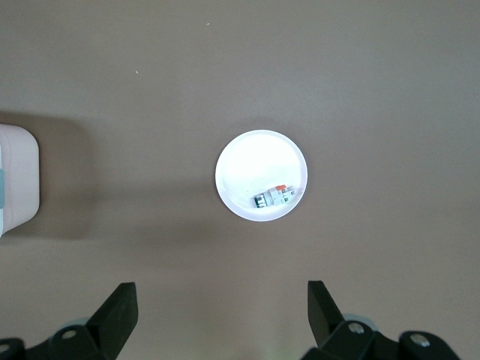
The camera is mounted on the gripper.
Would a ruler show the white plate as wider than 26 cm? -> no
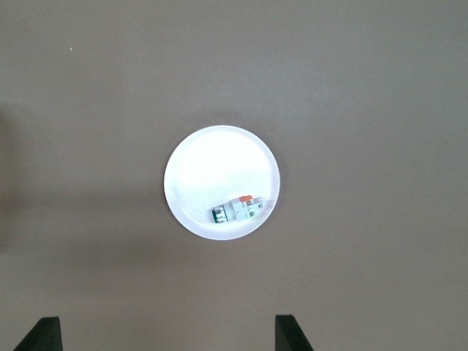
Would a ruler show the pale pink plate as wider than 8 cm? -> yes
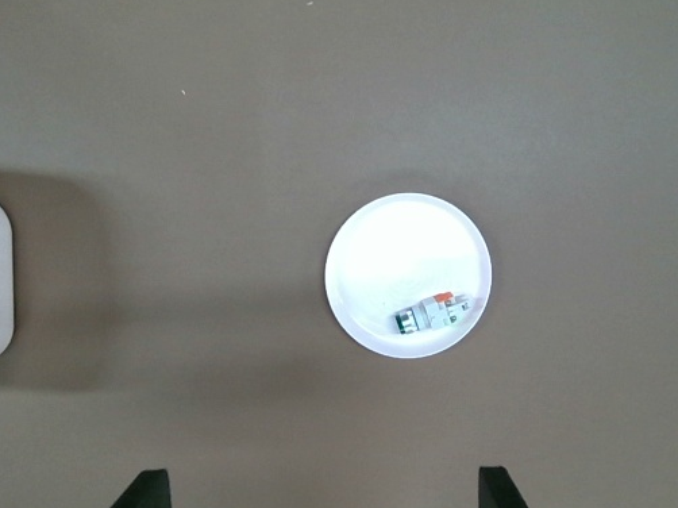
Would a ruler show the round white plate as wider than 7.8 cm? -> yes
